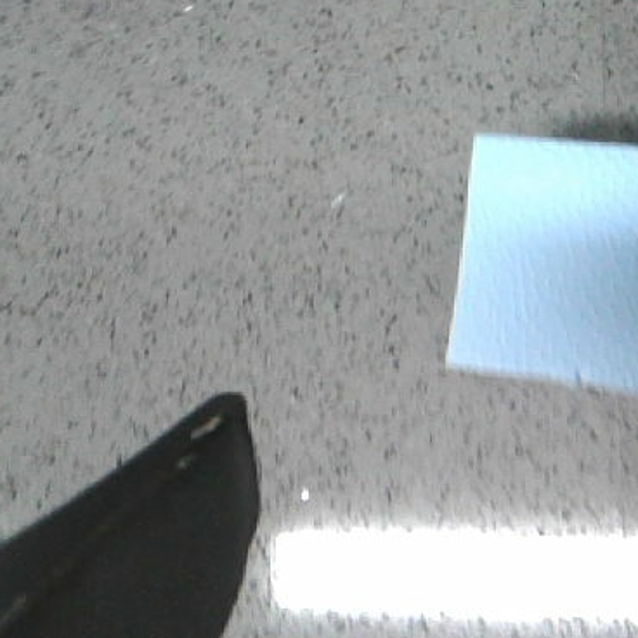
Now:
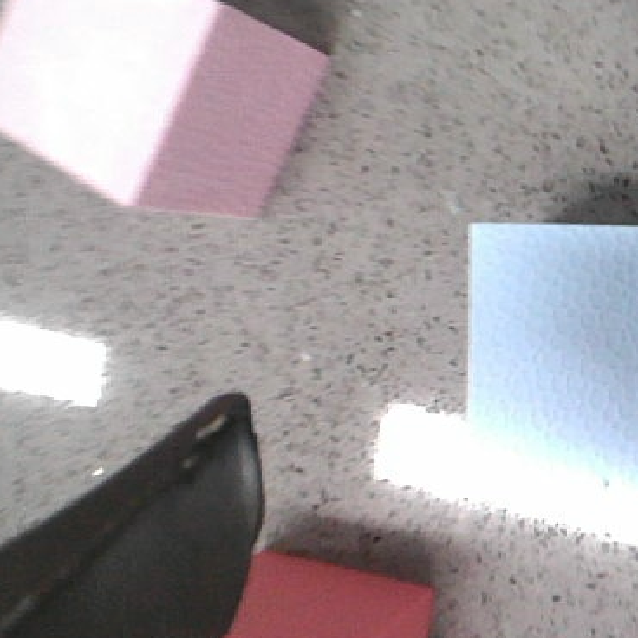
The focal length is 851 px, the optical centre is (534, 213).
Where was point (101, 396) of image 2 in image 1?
out of view
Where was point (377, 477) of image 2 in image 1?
out of view
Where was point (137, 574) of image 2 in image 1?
on the gripper
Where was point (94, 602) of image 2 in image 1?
on the gripper
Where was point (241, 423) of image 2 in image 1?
on the gripper
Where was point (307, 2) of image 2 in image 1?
out of view
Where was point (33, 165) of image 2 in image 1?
out of view
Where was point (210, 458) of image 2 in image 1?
on the gripper
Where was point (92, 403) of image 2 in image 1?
out of view
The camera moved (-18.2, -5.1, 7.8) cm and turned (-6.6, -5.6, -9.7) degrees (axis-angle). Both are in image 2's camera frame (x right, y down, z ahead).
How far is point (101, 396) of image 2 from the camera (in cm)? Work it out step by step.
Match in image 1: out of view, so can't triangulate
Estimated depth ≈ 29.7 cm
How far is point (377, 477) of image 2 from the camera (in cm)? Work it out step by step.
Match in image 1: out of view, so can't triangulate
Estimated depth ≈ 26.8 cm
